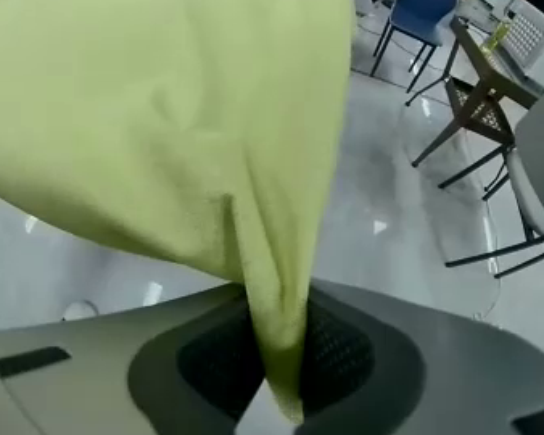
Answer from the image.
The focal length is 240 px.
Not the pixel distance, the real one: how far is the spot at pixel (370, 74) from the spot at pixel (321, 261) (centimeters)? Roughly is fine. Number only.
181
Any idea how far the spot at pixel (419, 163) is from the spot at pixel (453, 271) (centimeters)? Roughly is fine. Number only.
77
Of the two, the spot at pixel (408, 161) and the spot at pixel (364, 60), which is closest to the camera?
spot at pixel (408, 161)
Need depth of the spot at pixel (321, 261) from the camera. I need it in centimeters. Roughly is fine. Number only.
132
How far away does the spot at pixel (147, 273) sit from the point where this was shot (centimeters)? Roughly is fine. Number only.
121
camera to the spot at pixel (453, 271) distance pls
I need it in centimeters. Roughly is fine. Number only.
136
